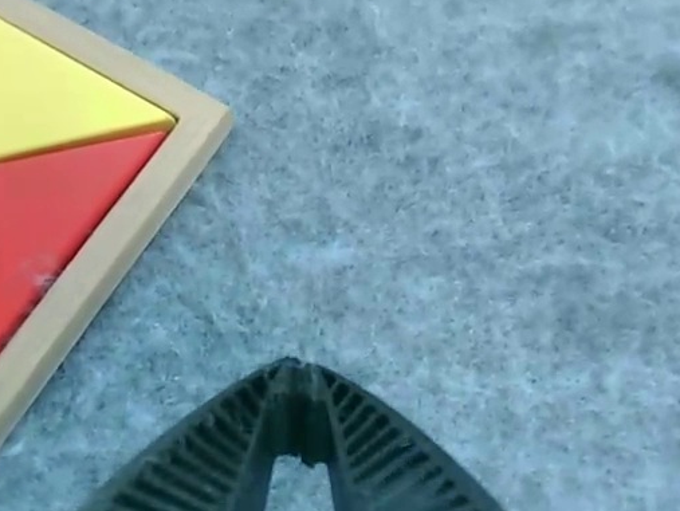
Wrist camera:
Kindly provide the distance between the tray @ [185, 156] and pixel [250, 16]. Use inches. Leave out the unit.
2.1
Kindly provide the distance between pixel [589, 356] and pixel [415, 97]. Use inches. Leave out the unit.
3.3
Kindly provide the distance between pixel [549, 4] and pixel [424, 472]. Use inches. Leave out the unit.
5.8
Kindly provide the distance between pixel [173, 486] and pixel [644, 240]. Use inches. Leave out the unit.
5.1
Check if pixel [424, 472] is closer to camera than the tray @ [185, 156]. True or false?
True
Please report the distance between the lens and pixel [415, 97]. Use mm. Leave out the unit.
173
